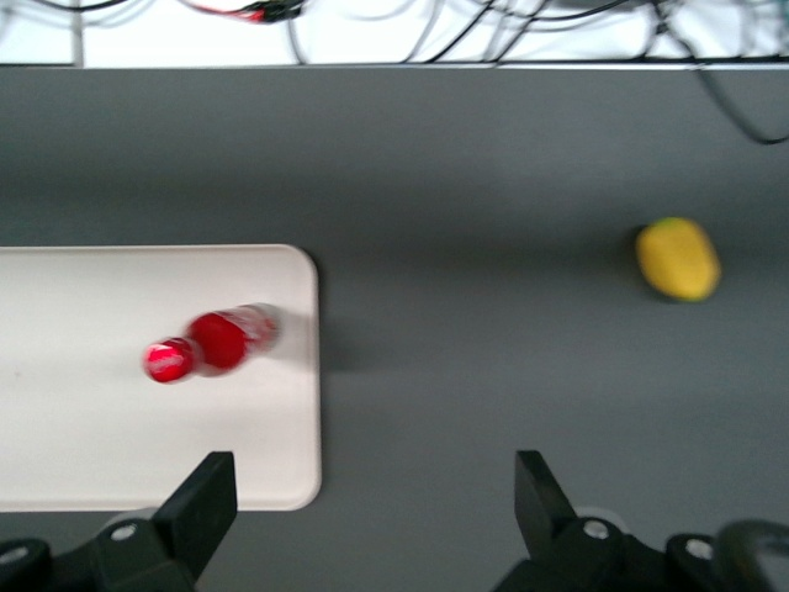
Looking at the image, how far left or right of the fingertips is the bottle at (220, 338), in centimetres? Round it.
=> Left by 12 cm
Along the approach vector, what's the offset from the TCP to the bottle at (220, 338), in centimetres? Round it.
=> 19 cm
